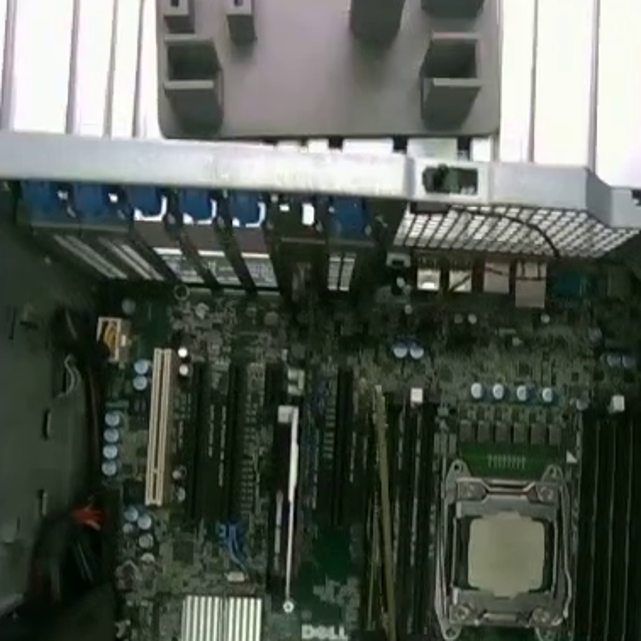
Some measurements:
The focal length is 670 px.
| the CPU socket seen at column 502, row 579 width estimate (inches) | 2.8 |
